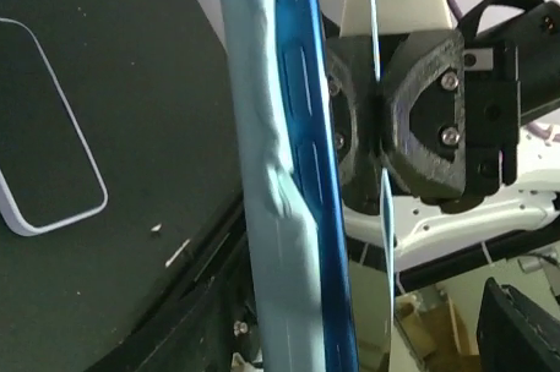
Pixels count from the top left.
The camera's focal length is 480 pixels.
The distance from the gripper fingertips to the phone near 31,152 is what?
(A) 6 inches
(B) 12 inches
(B) 12 inches
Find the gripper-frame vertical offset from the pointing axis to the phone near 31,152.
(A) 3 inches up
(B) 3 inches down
(B) 3 inches down
